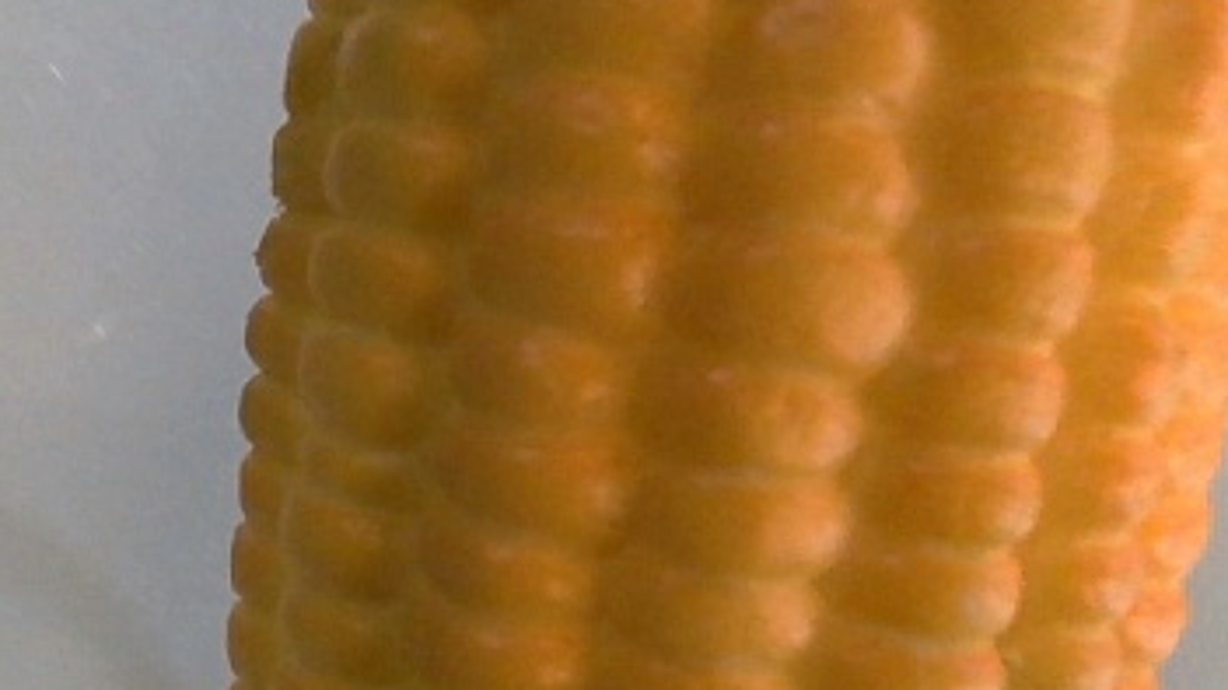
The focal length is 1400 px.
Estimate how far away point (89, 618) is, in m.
0.191
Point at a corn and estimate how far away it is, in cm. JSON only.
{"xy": [785, 138], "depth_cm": 5.5}
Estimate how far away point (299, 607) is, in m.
0.064
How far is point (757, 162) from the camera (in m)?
0.055
